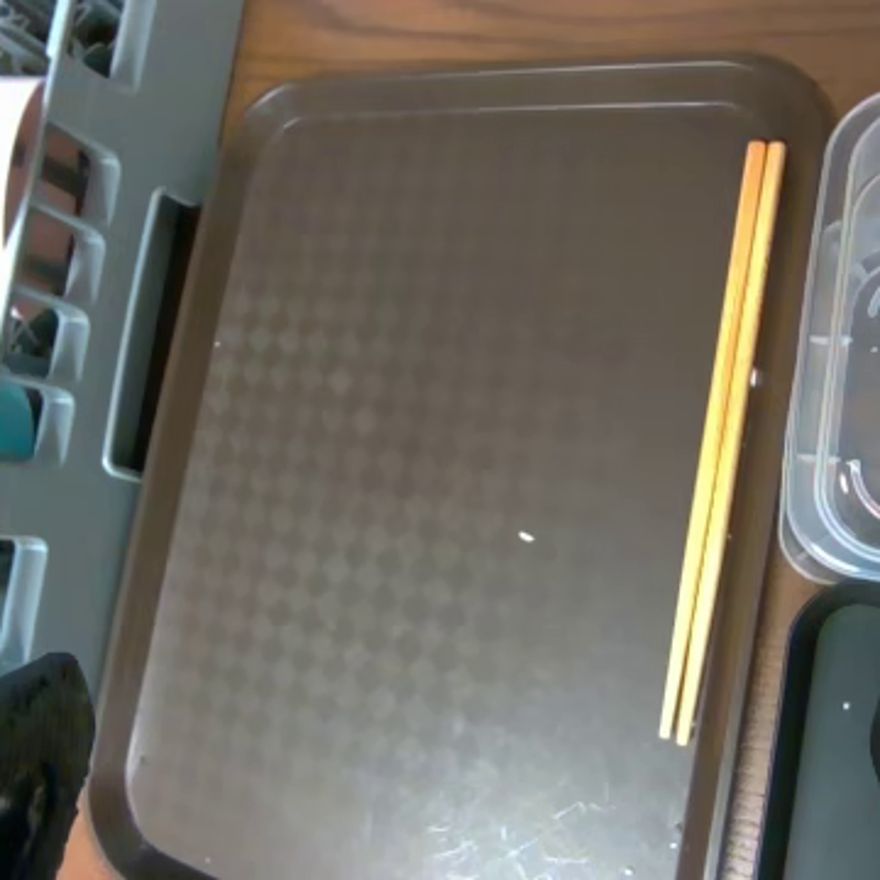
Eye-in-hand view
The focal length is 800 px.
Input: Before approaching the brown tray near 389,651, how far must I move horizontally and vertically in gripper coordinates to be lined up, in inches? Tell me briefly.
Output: It's 1.5in left and 6.3in down in the gripper's frame.
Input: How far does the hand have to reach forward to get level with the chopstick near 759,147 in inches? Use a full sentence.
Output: The approach depth from the fingertips to the chopstick near 759,147 is about 10.5in.
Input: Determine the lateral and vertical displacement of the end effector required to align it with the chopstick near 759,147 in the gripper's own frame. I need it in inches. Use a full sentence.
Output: The planar move that aligns the end effector with the chopstick near 759,147 is 4.5in right and 1.8in up.
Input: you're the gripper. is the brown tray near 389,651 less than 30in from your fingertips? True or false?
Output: True
